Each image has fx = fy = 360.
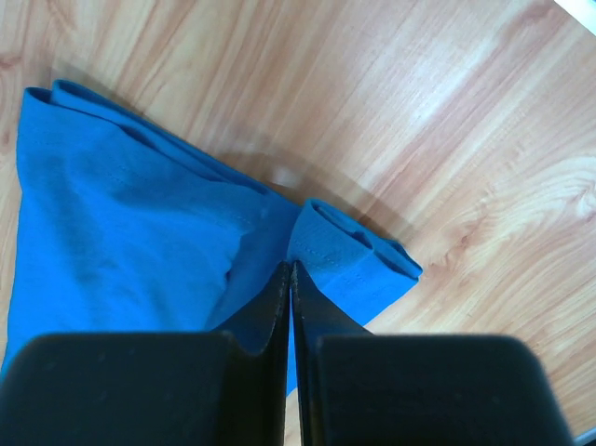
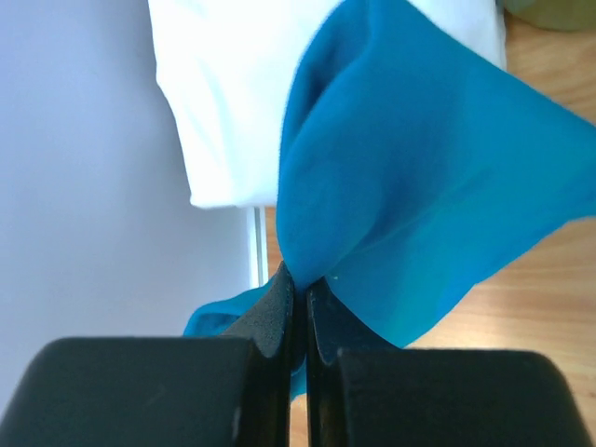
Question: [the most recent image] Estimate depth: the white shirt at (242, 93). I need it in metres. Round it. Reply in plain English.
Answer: About 0.26 m from the camera.

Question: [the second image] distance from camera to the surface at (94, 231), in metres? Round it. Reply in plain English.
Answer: Estimated at 0.27 m.

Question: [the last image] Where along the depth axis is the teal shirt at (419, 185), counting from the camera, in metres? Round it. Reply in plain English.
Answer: About 0.16 m.

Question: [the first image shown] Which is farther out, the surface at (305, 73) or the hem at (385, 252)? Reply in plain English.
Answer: It's the hem at (385, 252).

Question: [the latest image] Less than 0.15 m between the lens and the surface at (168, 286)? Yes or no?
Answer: No

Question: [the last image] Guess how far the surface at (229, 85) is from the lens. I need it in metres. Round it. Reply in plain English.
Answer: I'd estimate 0.27 m.

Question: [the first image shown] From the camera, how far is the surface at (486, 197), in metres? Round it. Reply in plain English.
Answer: 0.18 m or so.

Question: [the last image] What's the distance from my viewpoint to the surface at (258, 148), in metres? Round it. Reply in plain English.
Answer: The camera is 0.26 m from the surface at (258, 148).

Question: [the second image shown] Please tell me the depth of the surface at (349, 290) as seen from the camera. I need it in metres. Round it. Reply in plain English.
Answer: Around 0.16 m.

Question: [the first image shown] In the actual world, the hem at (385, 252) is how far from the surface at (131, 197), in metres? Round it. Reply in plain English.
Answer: Close to 0.13 m.

